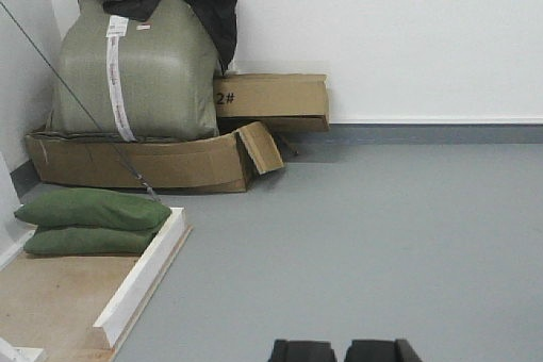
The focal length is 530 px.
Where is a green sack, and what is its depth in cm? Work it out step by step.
Pixel: (69, 207)
Edges: (92, 226), (94, 188)
Apparent span = √((94 − 92)² + (226 − 188)²) = 38 px
Actual span ≈ 13.4 cm
Depth = focal length × actual span / apparent span = 530 × 13.4 / 38 = 186.9 cm
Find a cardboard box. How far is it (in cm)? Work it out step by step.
Pixel: (220, 164)
Edges: (35, 166), (280, 155)
Apparent span = √((280 − 35)² + (166 − 155)²) = 245 px
Actual span ≈ 101.8 cm
Depth = focal length × actual span / apparent span = 530 × 101.8 / 245 = 220.2 cm
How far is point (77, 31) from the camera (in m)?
2.097
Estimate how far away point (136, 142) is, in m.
2.103
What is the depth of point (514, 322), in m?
1.499
